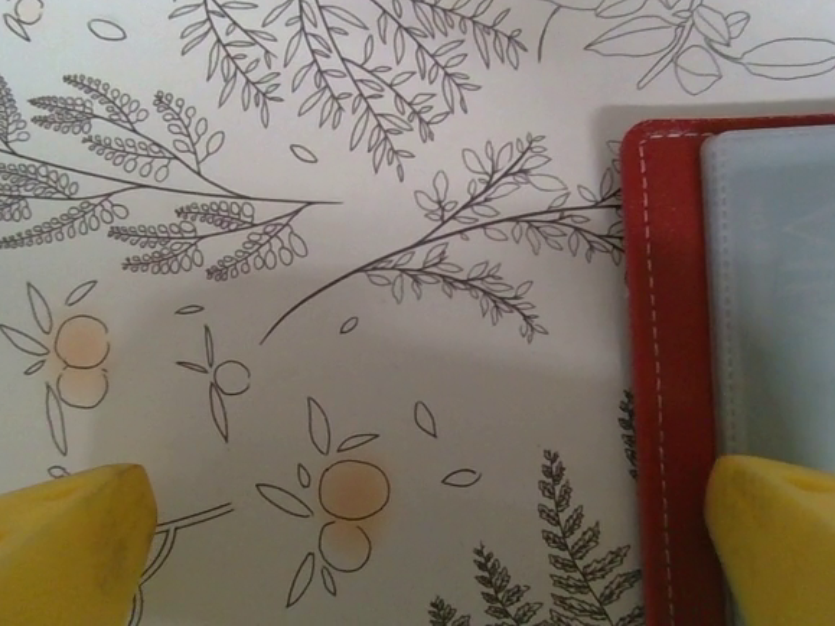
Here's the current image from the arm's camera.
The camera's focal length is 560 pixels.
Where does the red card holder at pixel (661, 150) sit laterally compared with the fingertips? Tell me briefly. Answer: Maybe 4.1 centimeters right.
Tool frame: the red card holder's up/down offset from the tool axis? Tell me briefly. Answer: Around 4.9 centimeters up, I think.
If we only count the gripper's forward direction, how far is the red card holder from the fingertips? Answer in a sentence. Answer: That'd be 3.0 centimeters.
